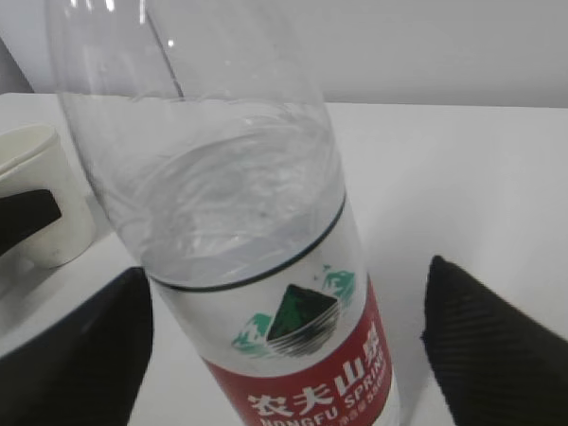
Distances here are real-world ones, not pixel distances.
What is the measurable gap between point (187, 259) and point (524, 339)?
0.236 ft

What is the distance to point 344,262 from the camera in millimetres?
125

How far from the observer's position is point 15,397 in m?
0.068

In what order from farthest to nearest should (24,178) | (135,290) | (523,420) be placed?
(24,178) > (135,290) > (523,420)

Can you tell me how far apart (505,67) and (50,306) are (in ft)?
1.235

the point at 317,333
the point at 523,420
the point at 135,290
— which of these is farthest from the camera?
the point at 317,333

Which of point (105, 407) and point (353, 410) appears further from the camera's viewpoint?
point (353, 410)

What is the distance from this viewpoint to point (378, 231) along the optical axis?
293 millimetres

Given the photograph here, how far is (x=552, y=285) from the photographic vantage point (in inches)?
9.06

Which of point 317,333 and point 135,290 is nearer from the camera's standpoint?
point 135,290

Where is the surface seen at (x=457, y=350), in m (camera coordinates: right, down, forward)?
(0.036, 0.028, 0.097)

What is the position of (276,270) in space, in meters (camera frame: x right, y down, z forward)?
(-0.002, 0.014, 0.113)

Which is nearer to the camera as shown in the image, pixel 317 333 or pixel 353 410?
pixel 317 333

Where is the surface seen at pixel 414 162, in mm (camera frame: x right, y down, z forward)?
(95, -37, 337)

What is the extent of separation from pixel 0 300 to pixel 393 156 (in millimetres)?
308

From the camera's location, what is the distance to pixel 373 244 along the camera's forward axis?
0.285 metres

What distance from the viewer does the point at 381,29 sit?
38.2 cm

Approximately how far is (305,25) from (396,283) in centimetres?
26.5

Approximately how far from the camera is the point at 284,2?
40.9 centimetres

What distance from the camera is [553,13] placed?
314 mm

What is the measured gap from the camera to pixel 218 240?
0.360 feet

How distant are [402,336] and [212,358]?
12.6 cm

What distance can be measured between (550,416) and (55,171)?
333mm
